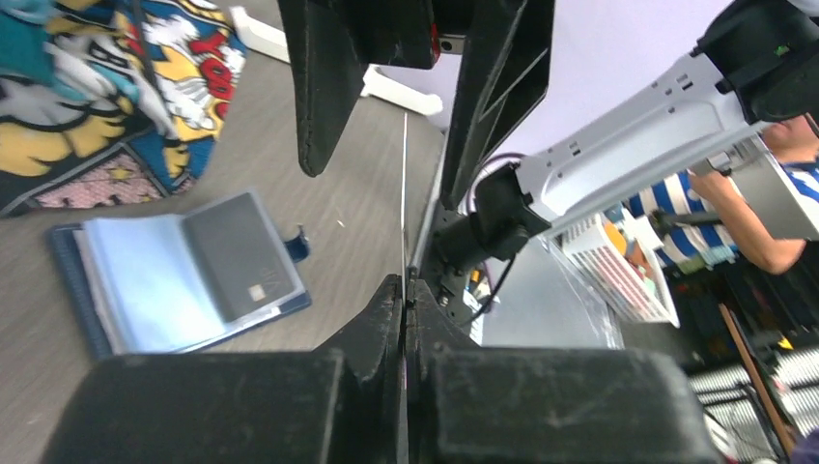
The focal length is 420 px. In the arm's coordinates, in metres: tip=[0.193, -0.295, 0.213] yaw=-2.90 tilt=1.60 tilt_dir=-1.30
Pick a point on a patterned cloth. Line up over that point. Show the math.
Patterned cloth: pixel (112, 121)
Spot straight below the gripper: (193, 420)
Gap right in the image ≈ -0.127 m
Gap up in the image ≈ 0.166 m
Image right, in the arm's axes = (cos(yaw), sin(yaw)) = (cos(-2.90), sin(-2.90)) = (-0.971, -0.239)
Image up, in the arm's axes = (-sin(yaw), cos(yaw)) = (0.239, -0.971)
Move = gap right · image right + gap up · image up = -0.127 · (-0.971, -0.239) + 0.166 · (0.239, -0.971) = (0.163, -0.131) m
New position = tip + move = (0.193, -0.295) + (0.163, -0.131) = (0.356, -0.426) m
Length of the move = √(0.163² + (-0.131)²) = 0.209 m
Lined up before the move (within 0.02 m)? 0.209 ≥ 0.02, so no
